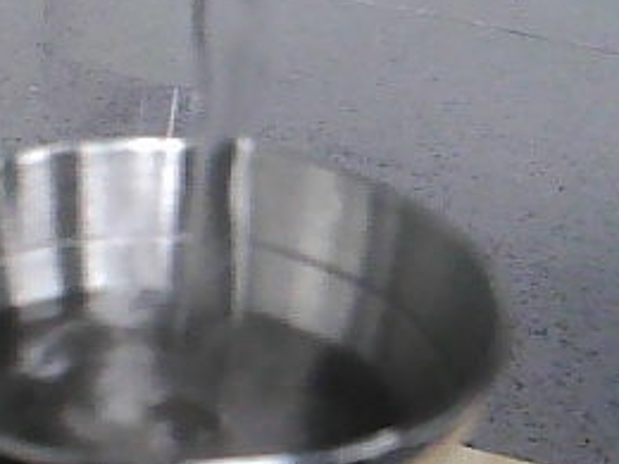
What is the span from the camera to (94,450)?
102 mm

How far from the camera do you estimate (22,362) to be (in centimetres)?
10.0

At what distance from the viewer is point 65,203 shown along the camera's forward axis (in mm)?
100

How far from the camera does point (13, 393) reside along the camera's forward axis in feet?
0.326

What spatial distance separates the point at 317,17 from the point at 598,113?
169mm

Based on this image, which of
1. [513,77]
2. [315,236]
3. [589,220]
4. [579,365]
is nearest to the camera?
[315,236]

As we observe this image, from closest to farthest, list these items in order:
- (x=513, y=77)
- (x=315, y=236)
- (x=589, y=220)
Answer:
(x=315, y=236)
(x=589, y=220)
(x=513, y=77)

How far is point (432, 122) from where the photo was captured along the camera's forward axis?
0.580m

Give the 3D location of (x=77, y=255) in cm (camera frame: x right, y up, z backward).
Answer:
(-2.0, -0.2, -10.2)

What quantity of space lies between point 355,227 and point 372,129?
1.512 feet

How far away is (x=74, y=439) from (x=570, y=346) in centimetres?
33.2

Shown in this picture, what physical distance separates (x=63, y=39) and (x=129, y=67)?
0.046 metres

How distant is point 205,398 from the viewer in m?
0.103

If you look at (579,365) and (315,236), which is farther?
(579,365)

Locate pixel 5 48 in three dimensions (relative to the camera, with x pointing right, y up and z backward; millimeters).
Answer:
(-147, 90, -559)

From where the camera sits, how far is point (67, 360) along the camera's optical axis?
10.2 centimetres

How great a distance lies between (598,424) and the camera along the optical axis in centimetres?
37.5

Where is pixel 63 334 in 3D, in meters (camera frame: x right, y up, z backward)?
(-0.022, -0.009, -0.102)

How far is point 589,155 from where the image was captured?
58.1cm

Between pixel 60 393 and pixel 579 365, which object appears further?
pixel 579 365

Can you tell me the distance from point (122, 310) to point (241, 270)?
0.011 metres

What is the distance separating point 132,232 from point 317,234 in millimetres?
16
